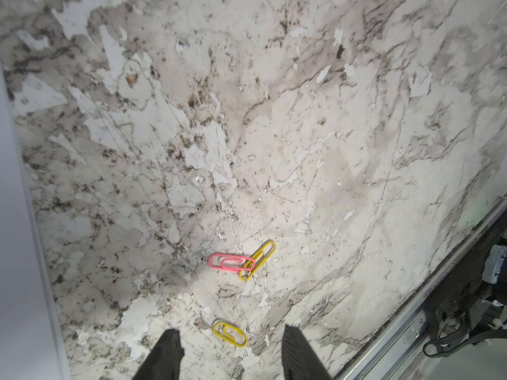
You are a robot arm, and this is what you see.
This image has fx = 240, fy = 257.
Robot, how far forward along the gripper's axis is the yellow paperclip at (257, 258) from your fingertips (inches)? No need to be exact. 2 inches
